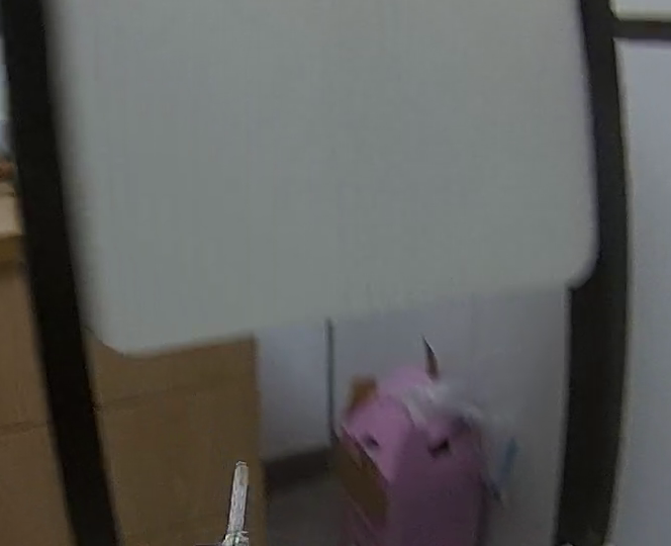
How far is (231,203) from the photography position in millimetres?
338

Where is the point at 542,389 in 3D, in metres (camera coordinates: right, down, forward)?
(0.238, 0.127, 0.837)

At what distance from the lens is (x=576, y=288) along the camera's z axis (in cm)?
45.8

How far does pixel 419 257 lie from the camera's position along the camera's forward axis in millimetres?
386

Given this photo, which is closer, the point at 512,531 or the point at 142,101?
the point at 142,101

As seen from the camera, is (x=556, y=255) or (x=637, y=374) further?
(x=637, y=374)

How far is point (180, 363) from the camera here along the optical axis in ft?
2.185

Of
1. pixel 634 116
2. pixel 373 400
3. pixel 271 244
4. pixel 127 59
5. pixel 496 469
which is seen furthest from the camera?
pixel 373 400

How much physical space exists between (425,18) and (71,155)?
0.189 meters

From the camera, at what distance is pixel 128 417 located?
0.650m

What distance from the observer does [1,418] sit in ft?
1.930

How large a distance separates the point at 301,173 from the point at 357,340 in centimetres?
85.9

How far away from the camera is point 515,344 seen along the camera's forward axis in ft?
2.857

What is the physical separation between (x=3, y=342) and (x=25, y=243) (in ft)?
1.082

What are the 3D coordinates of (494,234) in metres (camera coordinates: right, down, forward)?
(0.086, -0.022, 0.405)

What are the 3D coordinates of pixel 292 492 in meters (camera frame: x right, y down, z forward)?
(-0.072, 0.384, 1.290)

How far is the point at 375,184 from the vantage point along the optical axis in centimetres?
36.9

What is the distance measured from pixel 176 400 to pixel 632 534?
1.610ft

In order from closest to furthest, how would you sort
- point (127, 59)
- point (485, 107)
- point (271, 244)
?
1. point (127, 59)
2. point (271, 244)
3. point (485, 107)

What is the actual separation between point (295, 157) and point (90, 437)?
0.515 feet

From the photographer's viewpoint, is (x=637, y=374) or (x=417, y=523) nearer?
(x=637, y=374)

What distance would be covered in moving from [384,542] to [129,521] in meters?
0.357

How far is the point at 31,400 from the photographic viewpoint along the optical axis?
0.599 meters
